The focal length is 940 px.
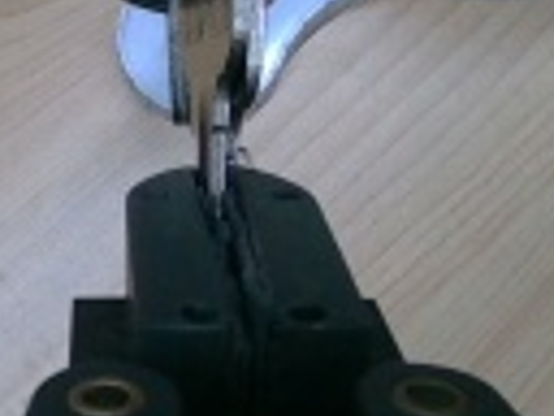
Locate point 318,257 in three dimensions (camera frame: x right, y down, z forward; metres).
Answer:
(0.004, 0.005, 0.094)

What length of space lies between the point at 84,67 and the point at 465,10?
13.6 cm

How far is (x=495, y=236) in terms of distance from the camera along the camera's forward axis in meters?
0.335

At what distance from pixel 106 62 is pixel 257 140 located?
2.41 inches

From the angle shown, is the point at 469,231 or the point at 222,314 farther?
the point at 469,231

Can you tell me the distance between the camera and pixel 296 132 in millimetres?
335

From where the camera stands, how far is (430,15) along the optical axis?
1.124ft

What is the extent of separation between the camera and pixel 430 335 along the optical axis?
329 millimetres

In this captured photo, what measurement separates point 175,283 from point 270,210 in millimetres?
20

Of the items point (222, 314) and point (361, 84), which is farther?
point (361, 84)

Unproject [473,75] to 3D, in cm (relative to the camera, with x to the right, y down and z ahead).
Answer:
(6.6, -4.6, 34.1)

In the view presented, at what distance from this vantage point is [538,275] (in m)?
0.334

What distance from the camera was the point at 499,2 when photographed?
34.5 centimetres

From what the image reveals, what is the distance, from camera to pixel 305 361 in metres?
0.082

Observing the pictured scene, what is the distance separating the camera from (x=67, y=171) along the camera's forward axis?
32.8 centimetres

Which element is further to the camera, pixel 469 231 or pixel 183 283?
pixel 469 231

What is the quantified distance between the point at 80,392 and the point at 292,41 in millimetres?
263

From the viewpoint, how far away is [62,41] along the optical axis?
0.333m

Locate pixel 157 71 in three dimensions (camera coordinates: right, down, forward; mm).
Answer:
(-42, -47, 321)

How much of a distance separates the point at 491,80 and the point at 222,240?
0.257 m
